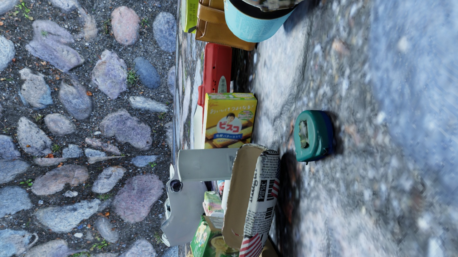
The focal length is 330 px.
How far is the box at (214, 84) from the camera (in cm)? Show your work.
Opposite edges: (209, 42), (202, 120)
Actual size ≈ 16.2 cm
Size in the image = √((209 − 202)² + (120 − 42)²) = 78 px
Depth = focal length × actual size / size in the image = 330 × 16.2 / 78 = 68.5 cm
